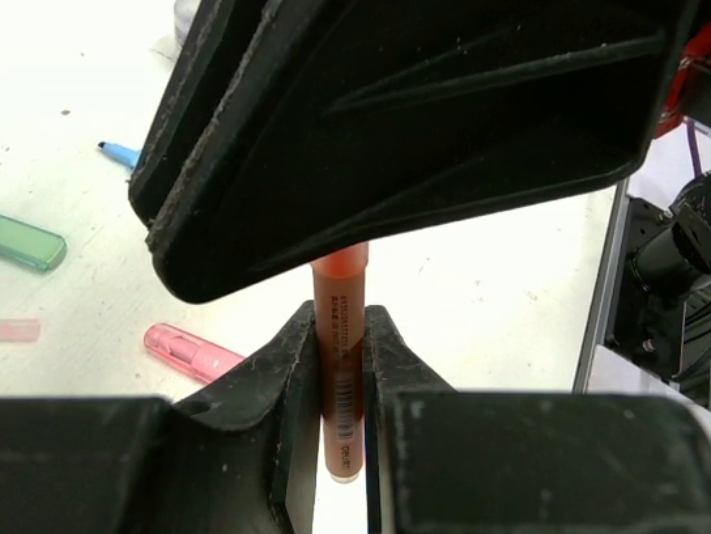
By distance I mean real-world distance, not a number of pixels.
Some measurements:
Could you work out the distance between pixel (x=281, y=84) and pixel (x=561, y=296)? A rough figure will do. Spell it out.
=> Eighteen inches.
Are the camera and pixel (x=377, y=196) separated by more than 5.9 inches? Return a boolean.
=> False
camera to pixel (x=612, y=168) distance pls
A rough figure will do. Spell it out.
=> Three inches.
